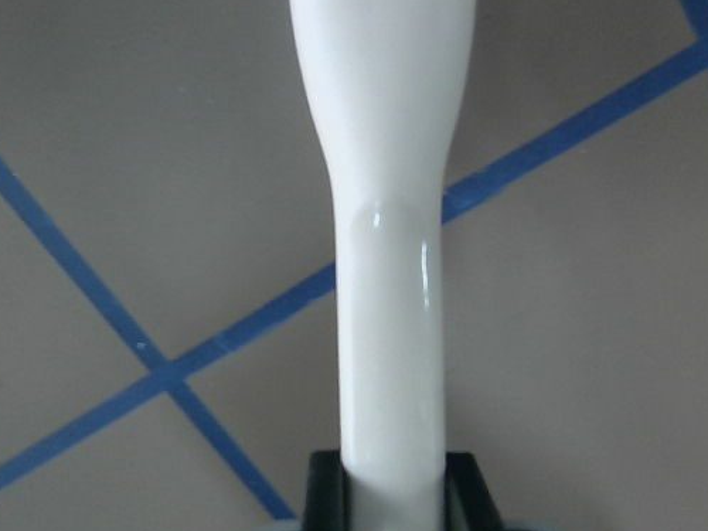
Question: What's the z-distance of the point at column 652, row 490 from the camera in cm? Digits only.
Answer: 28.3

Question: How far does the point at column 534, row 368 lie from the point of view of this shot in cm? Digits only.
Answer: 26.3

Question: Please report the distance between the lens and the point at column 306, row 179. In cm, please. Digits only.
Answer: 23.9

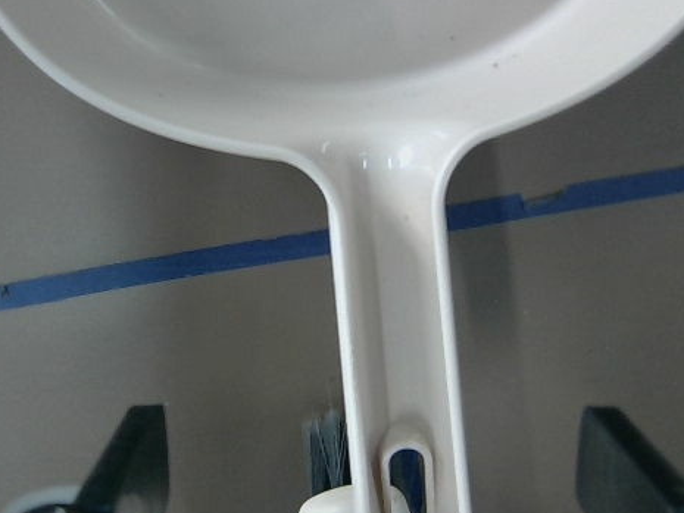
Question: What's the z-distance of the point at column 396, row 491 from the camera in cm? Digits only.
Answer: 19.1

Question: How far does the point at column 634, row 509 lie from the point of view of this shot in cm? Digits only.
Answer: 11.8

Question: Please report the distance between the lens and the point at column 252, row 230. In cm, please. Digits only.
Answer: 24.0

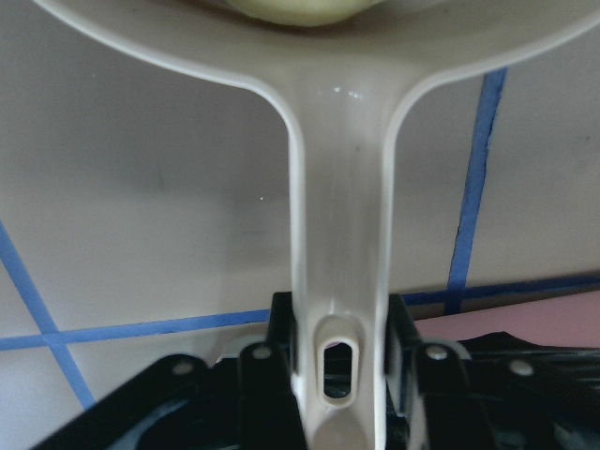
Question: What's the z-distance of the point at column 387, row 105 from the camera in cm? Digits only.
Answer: 13.5

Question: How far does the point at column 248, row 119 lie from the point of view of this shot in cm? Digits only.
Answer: 18.5

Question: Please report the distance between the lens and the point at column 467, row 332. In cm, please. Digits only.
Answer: 23.7

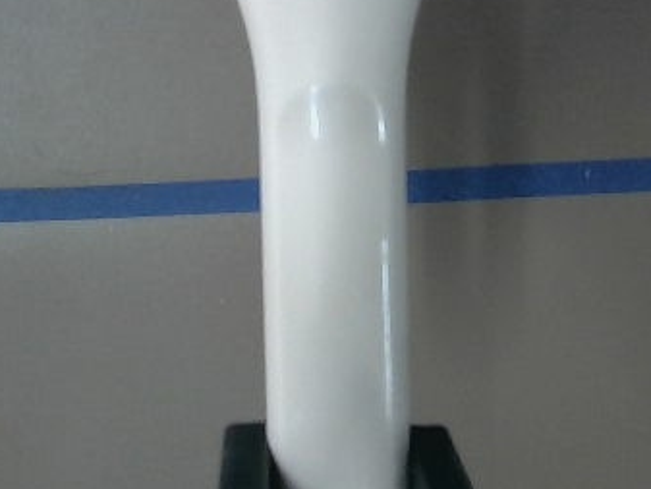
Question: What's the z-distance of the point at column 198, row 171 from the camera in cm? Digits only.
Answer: 22.6

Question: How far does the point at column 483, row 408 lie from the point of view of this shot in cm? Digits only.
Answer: 27.0

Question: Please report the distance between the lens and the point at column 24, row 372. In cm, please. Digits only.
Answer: 25.3

